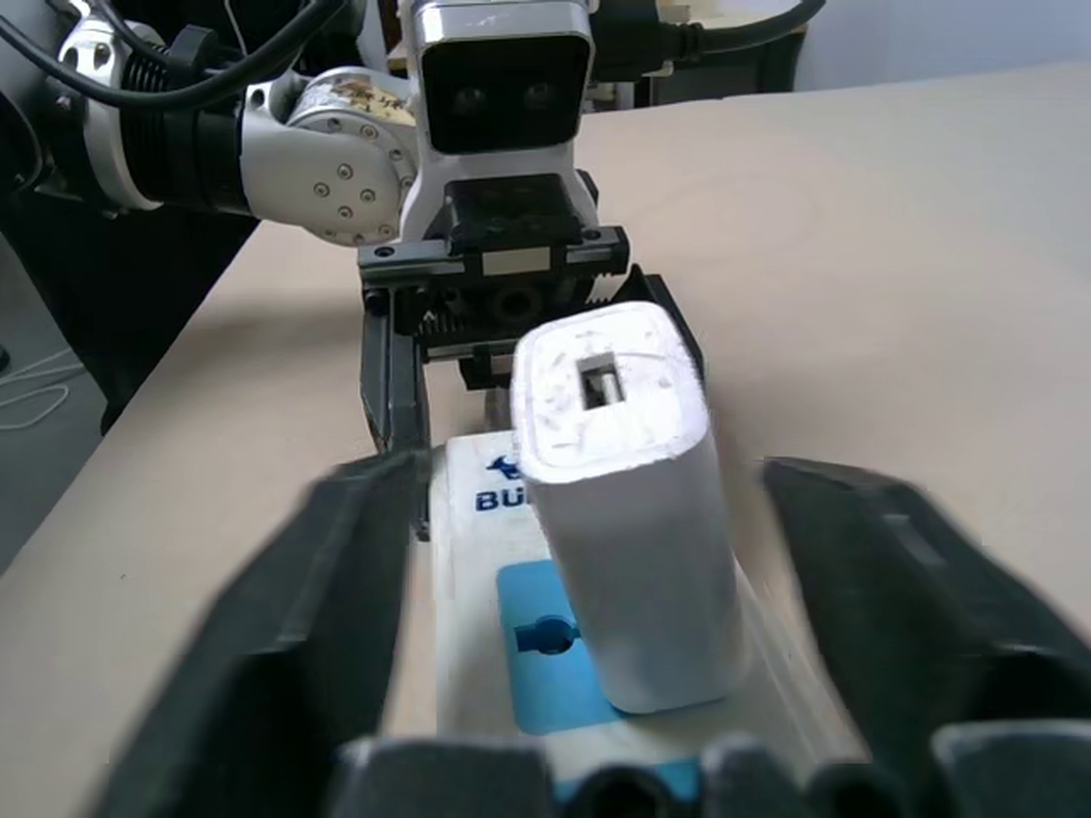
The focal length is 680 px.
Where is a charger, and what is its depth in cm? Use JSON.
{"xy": [631, 513], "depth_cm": 7.9}
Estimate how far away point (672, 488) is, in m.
0.078
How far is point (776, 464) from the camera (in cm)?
10.2
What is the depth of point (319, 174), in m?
0.256
